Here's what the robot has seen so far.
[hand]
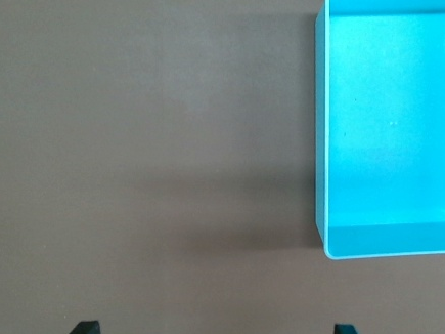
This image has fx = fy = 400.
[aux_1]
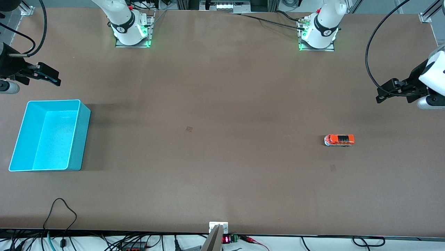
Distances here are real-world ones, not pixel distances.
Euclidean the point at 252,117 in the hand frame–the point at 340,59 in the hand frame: 146 mm.
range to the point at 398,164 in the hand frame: 564 mm.
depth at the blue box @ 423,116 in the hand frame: 553 mm.
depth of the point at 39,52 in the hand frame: 560 mm.
